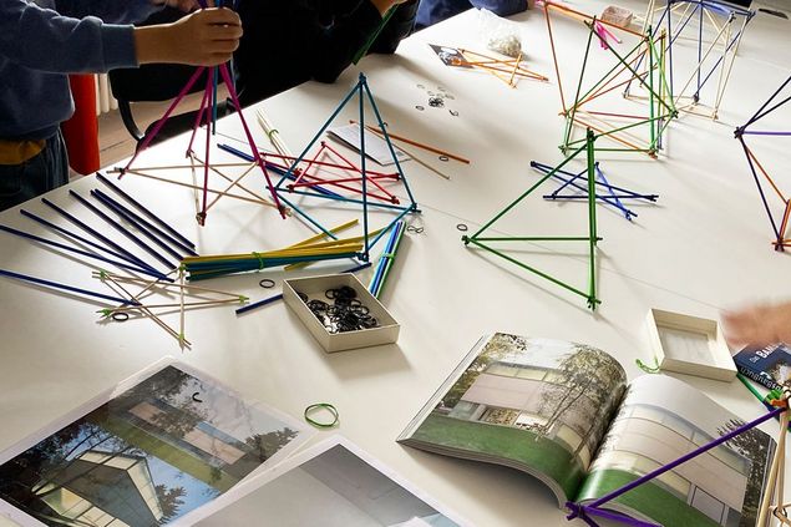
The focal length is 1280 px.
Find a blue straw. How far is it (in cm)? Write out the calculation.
Location: (272, 168)
Opposite edges: (217, 145), (341, 197)
Apparent span = √((341 − 217)² + (197 − 145)²) = 134 px
Physical span ≈ 17.5 cm
Distance = focal length × physical span ÷ apparent span = 1280 × 17.5 ÷ 134 = 167.2 cm
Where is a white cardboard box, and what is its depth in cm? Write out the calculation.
Location: (343, 337)
Opposite edges: (283, 285), (397, 339)
Apparent span = √((397 − 283)² + (339 − 285)²) = 126 px
Physical span ≈ 13.1 cm
Distance = focal length × physical span ÷ apparent span = 1280 × 13.1 ÷ 126 = 133.1 cm
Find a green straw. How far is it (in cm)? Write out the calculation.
Location: (374, 35)
Opposite edges: (354, 64), (396, 5)
Apparent span = √((396 − 354)² + (64 − 5)²) = 72 px
Physical span ≈ 10.8 cm
Distance = focal length × physical span ÷ apparent span = 1280 × 10.8 ÷ 72 = 192.0 cm
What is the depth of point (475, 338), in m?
1.374
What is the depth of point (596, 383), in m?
1.280
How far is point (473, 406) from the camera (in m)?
1.243
